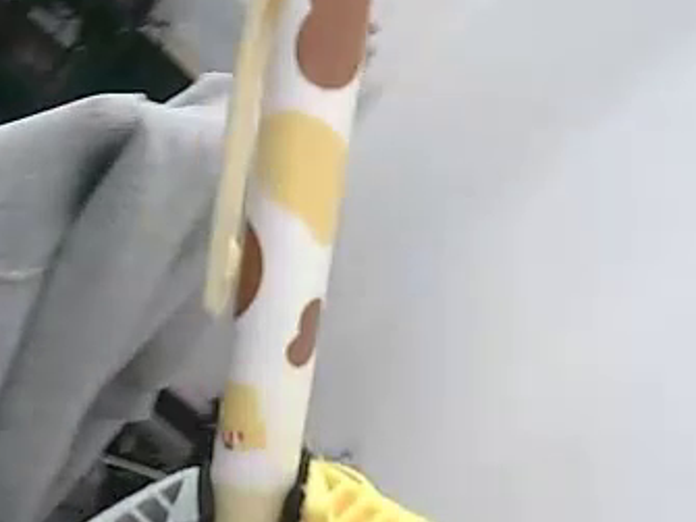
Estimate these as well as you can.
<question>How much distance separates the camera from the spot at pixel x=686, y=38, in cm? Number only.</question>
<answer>131.9</answer>
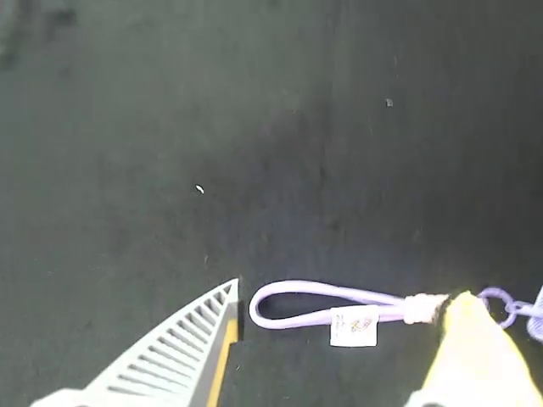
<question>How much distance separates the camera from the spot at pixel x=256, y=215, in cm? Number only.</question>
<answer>28.6</answer>
